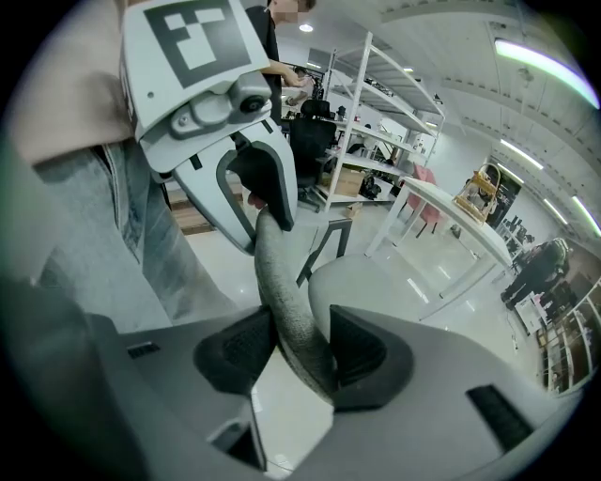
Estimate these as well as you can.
| lens-to-spot at pixel x=204, y=123 distance | 6.6 centimetres |
| farther item, the glossy floor at pixel x=223, y=271 vs the spot at pixel x=301, y=138 | the spot at pixel x=301, y=138 |
| the spot at pixel x=204, y=123 to the glossy floor at pixel x=223, y=271 dist | 108.4 centimetres |
| estimated depth of the spot at pixel x=377, y=212 | 202.2 centimetres |
